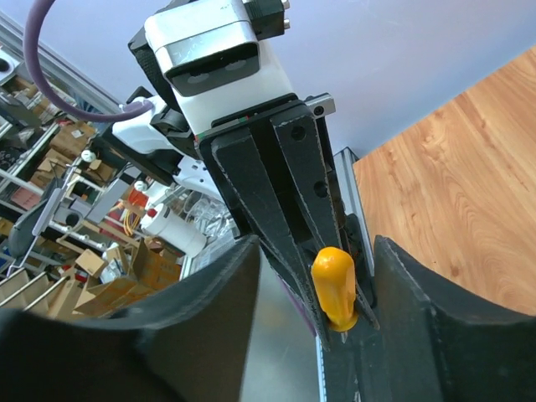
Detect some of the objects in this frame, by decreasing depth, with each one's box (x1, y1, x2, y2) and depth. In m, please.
- cardboard box: [47, 279, 82, 321], 2.683 m
- cardboard box: [75, 250, 107, 278], 2.502 m
- cardboard box: [75, 240, 180, 317], 2.391 m
- white plastic bottle: [141, 204, 207, 257], 0.929 m

